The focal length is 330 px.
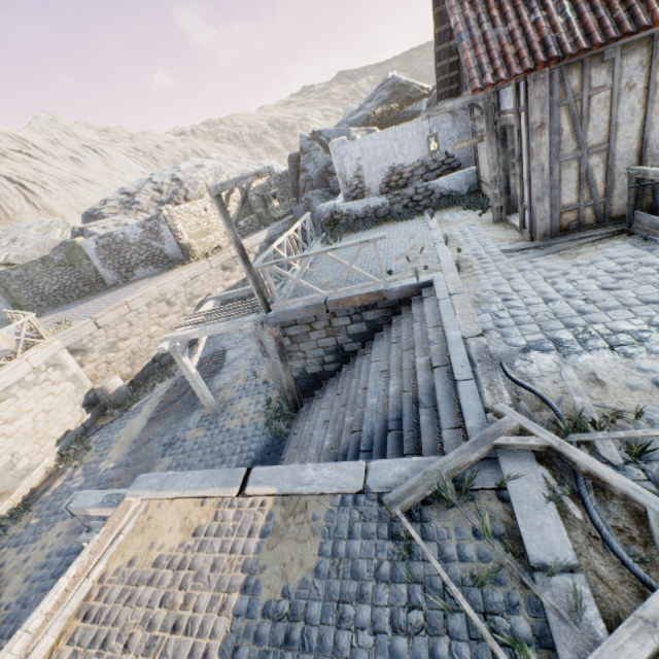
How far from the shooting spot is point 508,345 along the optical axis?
168 inches

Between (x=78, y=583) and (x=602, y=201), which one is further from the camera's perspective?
(x=602, y=201)

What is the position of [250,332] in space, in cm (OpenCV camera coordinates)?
(-203, 7, 848)

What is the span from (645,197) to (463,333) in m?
4.62

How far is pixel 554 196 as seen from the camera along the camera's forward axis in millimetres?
6117

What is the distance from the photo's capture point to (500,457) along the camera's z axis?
291cm

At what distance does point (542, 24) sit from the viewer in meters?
5.28

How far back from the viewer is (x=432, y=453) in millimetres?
3643

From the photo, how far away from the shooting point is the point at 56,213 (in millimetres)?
43562

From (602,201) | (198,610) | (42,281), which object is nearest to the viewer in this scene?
(198,610)

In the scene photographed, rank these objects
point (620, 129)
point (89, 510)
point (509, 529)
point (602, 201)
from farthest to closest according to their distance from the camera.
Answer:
point (602, 201) > point (620, 129) > point (89, 510) > point (509, 529)

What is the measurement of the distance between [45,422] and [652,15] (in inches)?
702

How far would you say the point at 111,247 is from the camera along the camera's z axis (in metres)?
19.6

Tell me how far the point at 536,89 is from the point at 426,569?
22.9 feet

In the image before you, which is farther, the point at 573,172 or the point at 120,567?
the point at 573,172

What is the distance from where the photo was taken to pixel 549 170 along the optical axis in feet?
19.5

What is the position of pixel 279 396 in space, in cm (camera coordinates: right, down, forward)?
(-161, 218, 1064)

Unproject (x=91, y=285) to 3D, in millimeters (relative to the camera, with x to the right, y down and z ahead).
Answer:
(-15034, -2760, 20781)

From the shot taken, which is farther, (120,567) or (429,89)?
(429,89)

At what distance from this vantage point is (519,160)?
6.56 metres

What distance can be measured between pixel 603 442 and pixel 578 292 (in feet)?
9.23

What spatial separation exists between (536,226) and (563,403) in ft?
14.9

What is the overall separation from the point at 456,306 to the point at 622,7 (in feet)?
16.5
